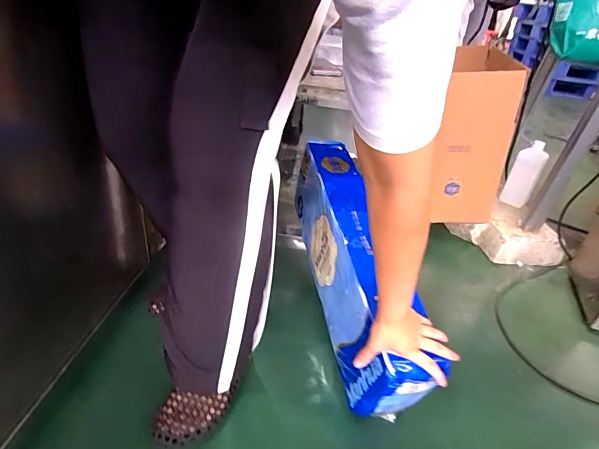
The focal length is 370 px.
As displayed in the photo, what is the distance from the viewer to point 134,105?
20.27 inches

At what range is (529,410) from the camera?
781 mm

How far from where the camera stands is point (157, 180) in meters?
0.54

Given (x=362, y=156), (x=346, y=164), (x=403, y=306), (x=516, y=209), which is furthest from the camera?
(x=516, y=209)

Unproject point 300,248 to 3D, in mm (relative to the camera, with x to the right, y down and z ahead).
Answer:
(2, 69, 1066)

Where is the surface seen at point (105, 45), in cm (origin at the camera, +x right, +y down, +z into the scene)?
(-25.7, -23.7, 49.6)

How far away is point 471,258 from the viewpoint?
1207 mm

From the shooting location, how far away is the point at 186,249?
478 mm

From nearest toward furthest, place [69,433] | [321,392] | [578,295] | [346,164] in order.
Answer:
[69,433]
[321,392]
[346,164]
[578,295]

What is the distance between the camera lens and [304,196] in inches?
37.72

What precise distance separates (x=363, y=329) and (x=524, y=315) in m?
0.62

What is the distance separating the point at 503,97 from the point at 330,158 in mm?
512

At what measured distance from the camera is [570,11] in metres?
0.78

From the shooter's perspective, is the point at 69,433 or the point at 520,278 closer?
the point at 69,433

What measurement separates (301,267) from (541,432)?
2.114 feet

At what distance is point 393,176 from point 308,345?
1.981ft

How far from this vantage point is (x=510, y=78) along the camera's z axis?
3.185 feet

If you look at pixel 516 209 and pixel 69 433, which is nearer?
pixel 69 433

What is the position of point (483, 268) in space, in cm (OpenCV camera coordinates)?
(57.0, 13.8, 116.1)

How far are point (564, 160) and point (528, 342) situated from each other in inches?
19.50

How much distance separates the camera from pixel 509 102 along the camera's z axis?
994mm

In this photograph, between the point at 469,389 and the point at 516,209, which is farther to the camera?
the point at 516,209

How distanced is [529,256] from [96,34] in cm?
122.2
